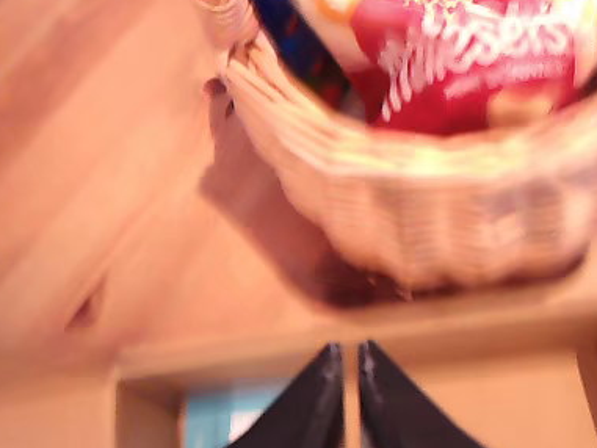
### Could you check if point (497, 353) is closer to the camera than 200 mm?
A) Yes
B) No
B

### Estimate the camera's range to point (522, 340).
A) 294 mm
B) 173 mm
A

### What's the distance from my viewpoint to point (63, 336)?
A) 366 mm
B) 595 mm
A

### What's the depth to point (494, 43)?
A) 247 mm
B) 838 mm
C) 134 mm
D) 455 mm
A

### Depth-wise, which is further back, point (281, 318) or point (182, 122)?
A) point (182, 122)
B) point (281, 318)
A

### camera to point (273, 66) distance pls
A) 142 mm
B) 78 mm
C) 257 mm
C

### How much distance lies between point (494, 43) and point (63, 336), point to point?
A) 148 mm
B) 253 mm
B

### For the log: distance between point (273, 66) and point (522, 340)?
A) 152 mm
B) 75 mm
A

